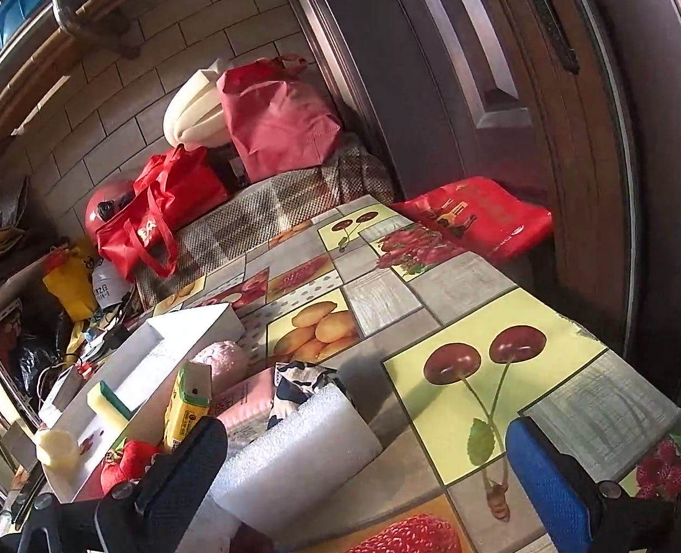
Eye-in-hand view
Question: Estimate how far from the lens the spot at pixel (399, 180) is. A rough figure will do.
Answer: Around 81 cm.

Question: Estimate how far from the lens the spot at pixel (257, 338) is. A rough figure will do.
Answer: Around 38 cm.

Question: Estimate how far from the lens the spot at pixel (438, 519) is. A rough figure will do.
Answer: Around 12 cm.

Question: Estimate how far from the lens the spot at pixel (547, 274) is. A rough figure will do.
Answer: Around 57 cm.

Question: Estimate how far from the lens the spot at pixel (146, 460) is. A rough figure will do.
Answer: Around 20 cm.

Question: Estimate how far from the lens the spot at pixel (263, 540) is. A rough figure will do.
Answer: Around 15 cm.

